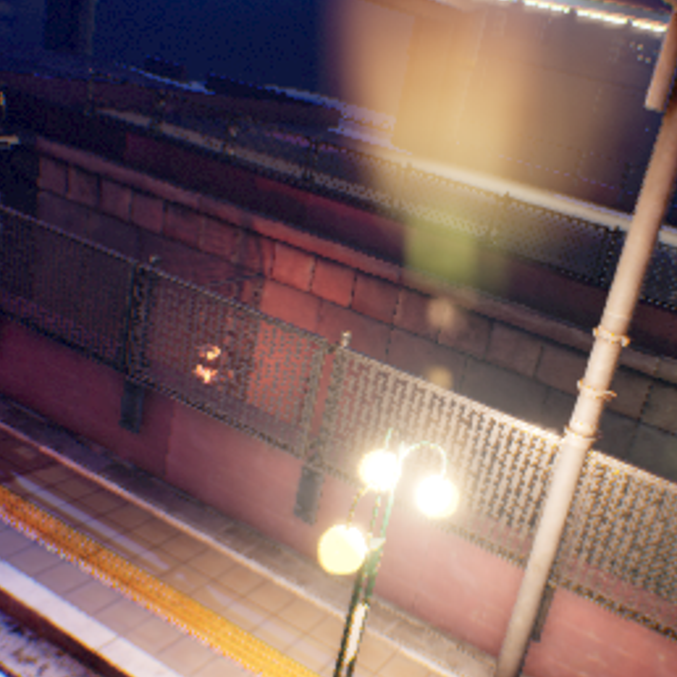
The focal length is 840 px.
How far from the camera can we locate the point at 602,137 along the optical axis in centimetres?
4769

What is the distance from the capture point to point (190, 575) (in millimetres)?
7623

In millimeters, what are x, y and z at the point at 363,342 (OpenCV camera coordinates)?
(724, 108, 20088)

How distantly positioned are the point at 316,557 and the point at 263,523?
651 millimetres

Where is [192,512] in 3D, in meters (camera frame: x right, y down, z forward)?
(-1.37, 1.73, 8.52)

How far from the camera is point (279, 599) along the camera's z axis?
7491 mm

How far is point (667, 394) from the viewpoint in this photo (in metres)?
16.1

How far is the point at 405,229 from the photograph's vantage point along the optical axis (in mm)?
19099

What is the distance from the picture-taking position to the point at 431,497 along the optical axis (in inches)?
213

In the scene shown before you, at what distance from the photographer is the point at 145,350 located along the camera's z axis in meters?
8.54

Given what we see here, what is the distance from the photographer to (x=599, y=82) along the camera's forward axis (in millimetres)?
47240

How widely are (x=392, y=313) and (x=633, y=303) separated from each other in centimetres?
1381

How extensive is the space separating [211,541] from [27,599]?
67.2 inches

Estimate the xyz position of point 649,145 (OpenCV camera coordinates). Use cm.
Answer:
(1795, -1100, 4624)

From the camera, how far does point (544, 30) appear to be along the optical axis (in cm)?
4932

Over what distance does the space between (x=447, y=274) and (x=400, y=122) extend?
85.3 feet

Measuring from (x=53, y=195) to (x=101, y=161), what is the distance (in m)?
2.42

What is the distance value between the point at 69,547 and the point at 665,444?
40.9 ft
